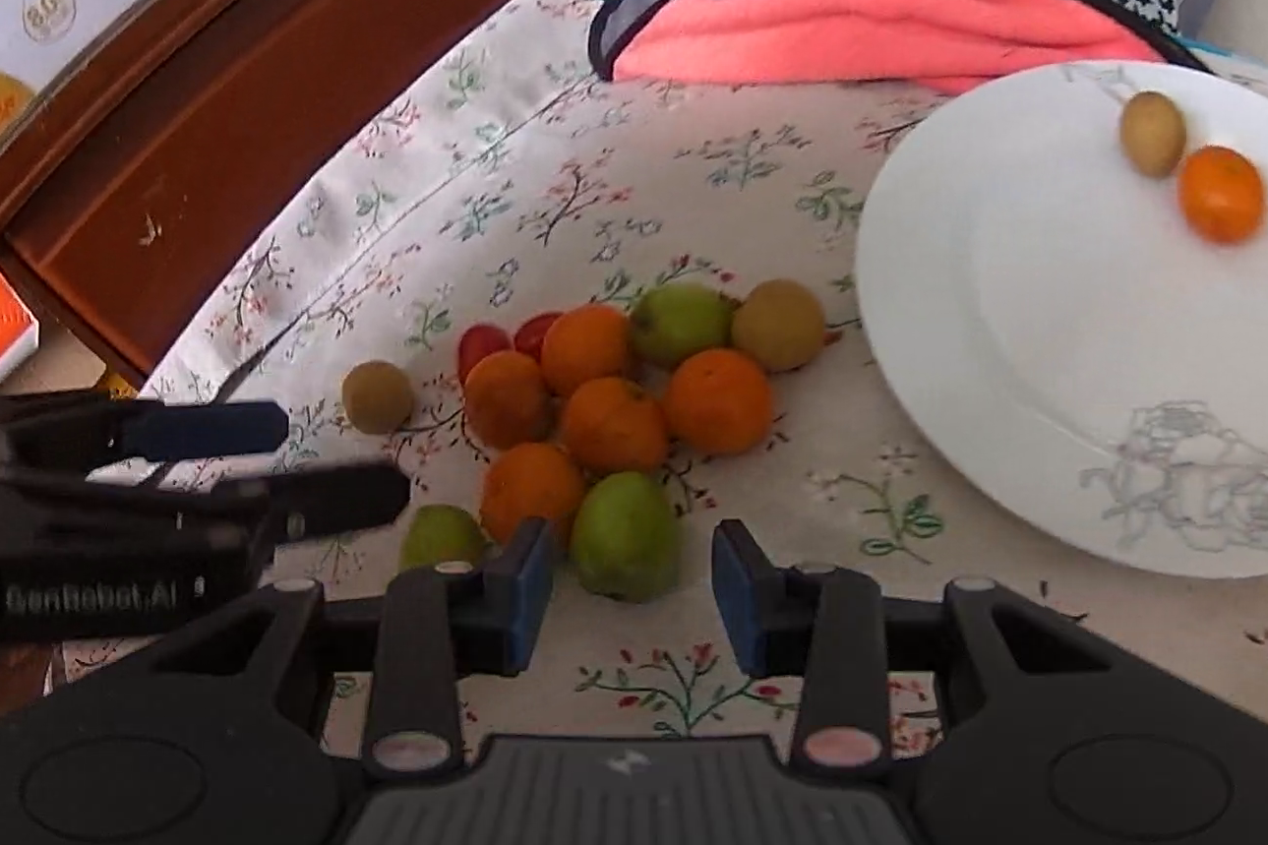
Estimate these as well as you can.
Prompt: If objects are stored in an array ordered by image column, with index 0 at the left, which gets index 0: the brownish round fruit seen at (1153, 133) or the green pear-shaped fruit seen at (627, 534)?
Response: the green pear-shaped fruit

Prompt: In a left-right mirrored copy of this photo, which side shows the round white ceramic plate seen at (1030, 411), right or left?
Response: left

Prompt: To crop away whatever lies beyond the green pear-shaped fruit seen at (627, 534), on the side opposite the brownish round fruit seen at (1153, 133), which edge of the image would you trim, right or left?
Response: left

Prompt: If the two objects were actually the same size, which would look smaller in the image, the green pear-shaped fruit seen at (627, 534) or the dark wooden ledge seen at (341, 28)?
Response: the dark wooden ledge

